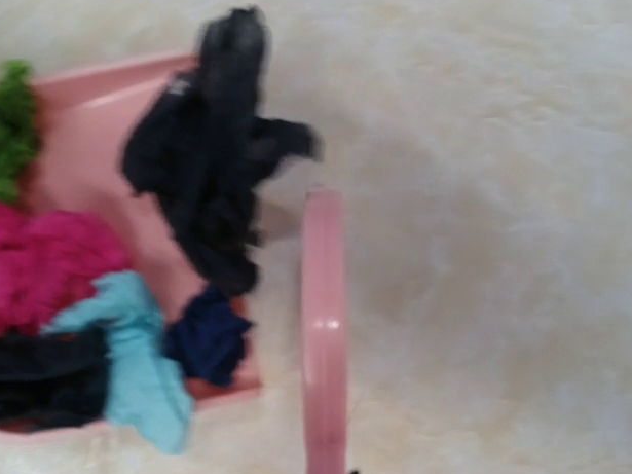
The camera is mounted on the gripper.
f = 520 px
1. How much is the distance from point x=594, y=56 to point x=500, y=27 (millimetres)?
86
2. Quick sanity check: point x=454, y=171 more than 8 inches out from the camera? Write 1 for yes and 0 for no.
1
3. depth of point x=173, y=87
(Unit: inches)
7.3
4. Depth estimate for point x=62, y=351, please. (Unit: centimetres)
17.5
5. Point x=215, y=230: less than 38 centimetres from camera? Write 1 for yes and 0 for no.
1
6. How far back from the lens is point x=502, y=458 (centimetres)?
30.1
